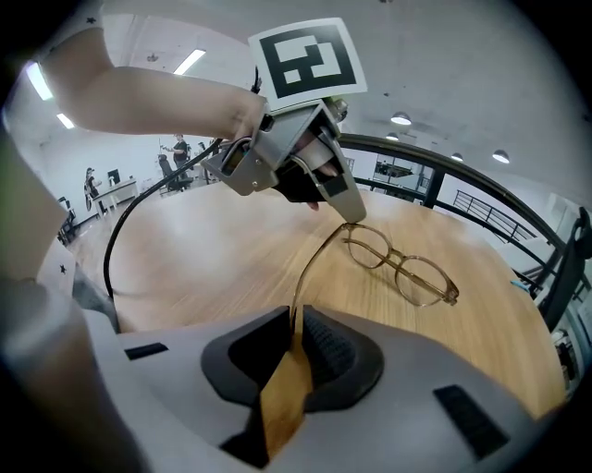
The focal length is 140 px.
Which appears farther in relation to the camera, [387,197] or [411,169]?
[411,169]

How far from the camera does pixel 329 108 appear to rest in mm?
82

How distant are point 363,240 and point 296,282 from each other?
5.77 inches

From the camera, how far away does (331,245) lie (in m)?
0.211

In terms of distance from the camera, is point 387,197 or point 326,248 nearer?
point 326,248

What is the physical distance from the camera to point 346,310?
0.120 m

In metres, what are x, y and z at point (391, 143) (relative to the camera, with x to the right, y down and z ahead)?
(0.443, -0.441, 0.511)

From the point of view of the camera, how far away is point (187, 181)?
9.027 ft

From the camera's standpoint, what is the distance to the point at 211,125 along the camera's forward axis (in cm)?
9.7

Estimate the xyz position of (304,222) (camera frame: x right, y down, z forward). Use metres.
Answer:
(0.015, -0.030, 0.273)

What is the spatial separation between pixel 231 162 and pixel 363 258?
0.657ft

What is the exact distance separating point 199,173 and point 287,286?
4851 mm

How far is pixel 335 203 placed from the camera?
0.130 m

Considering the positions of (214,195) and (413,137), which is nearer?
(214,195)

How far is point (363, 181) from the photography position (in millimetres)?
697

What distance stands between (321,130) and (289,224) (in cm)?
18.5

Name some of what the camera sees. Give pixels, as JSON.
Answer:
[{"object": "glasses", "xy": [402, 269]}]

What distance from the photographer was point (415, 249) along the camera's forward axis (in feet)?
0.688
